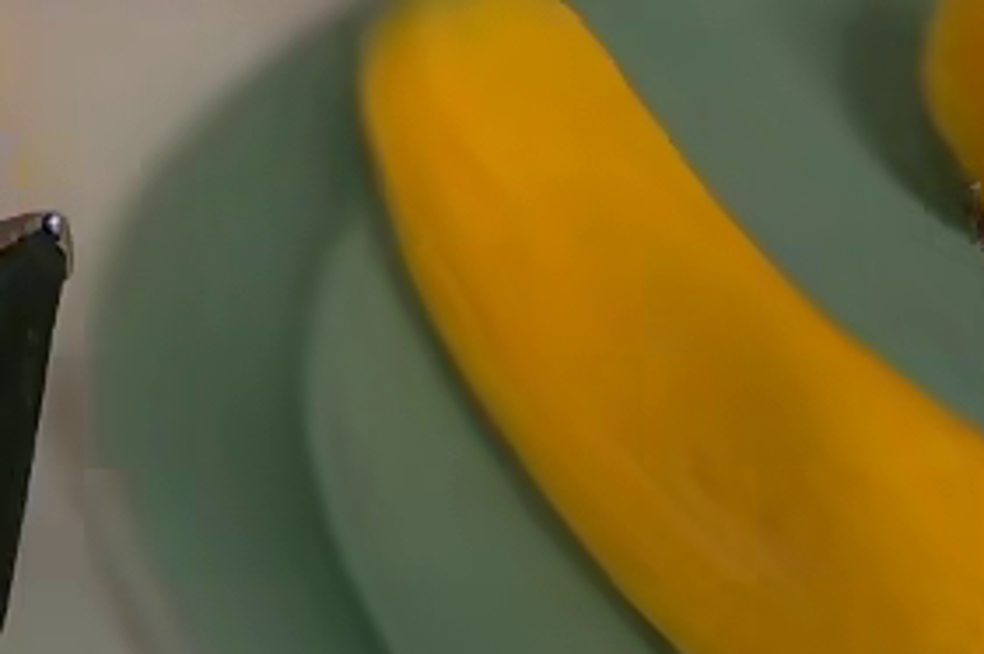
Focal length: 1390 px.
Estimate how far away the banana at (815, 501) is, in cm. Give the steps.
Real size ≈ 3.8 cm
Edge pixels: (670, 647), (925, 392)
Size in pixels = √((925 - 670)² + (647 - 392)²) = 361 px
Depth = focal length · real size / size in pixels = 1390 · 3.8 / 361 = 14.6 cm
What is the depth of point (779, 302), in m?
0.151
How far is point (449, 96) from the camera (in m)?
0.166
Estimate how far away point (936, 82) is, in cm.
18.8
